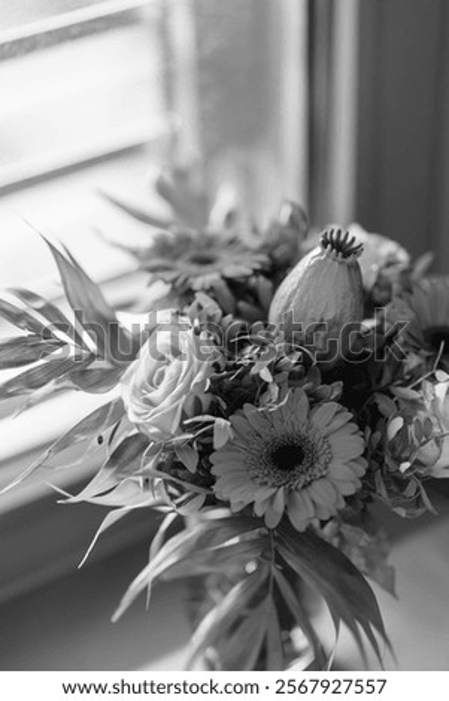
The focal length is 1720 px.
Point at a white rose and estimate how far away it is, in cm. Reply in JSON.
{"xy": [166, 378], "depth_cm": 82.9}
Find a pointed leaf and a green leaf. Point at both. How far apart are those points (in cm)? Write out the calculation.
Pointed leaf: pixel (334, 582), depth ≈ 86.4 cm
Green leaf: pixel (185, 552), depth ≈ 87.0 cm
Offset across the image ≈ 7.6 cm
Depth offset = 87.0 - 86.4 = 0.6 cm
Total distance = √(offset across the image² + depth offset²) = √(7.6² + 0.6²) = 7.6 cm
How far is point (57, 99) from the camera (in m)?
0.999
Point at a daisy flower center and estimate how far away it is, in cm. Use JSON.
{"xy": [290, 460], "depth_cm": 84.4}
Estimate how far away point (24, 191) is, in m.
1.012
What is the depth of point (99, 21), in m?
0.985
